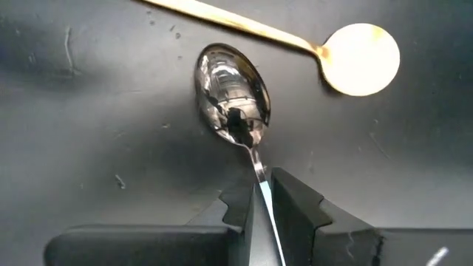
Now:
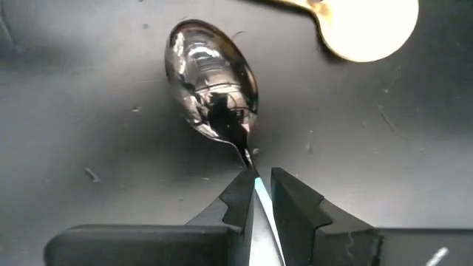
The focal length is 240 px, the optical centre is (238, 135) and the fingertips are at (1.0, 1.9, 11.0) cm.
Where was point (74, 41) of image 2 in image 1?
[121, 67]
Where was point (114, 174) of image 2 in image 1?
[140, 181]
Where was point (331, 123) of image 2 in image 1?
[330, 147]
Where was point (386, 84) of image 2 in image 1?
[376, 116]
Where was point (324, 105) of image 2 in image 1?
[324, 131]
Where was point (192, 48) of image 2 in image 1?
[215, 67]
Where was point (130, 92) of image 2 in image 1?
[161, 111]
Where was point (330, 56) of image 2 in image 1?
[329, 90]
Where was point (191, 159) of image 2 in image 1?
[207, 172]
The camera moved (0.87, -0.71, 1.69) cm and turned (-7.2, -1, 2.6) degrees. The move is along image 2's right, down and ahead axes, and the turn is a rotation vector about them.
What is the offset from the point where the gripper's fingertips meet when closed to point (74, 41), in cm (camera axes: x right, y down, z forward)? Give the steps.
Same point in image 1: (121, 67)
Lens distortion: small
Corrected for the turn = (121, 67) rotated by (7.2, 1, -2.6) degrees = (117, 39)
Parallax in x = 117 - 74 = 43 px
Pixels from centre = 117 - 238 = -121 px
Depth = (focal length * move right - pixels from centre * move ahead) / parallax = (240 * 0.87 - (-121) * 1.69) / 43 = (208.8 - (-204.49)) / 43 = 413.29 / 43 = 9.6 cm
Right of the camera = (x - centre x) * depth / focal length = (74 - 238) * 9.6 / 240 = -6.6 cm
Down from the camera = (y - centre y) * depth / focal length = (41 - 135) * 9.6 / 240 = -3.8 cm
Offset = (right, down, depth) - fingertips = (-6.6, -3.8, 9.6) - (1.0, 1.9, 11.0) = (-7.6, -5.7, -1.4) cm
Between the fingers? no
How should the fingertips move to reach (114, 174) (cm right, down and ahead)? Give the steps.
Same point in image 1: (140, 181)
Lens distortion: small
Corrected for the turn = (140, 181) rotated by (7.2, 1, -2.6) degrees = (148, 154)
Parallax in x = 148 - 114 = 34 px
Pixels from centre = 148 - 238 = -90 px
Depth = (focal length * move right - pixels from centre * move ahead) / parallax = (240 * 0.87 - (-90) * 1.69) / 34 = (208.8 - (-152.1)) / 34 = 360.9 / 34 = 10.6 cm
Right of the camera = (x - centre x) * depth / focal length = (114 - 238) * 10.6 / 240 = -5.5 cm
Down from the camera = (y - centre y) * depth / focal length = (174 - 135) * 10.6 / 240 = 1.7 cm
Offset = (right, down, depth) - fingertips = (-5.5, 1.7, 10.6) - (1.0, 1.9, 11.0) = (-6.5, -0.2, -0.4) cm
Between the fingers? no
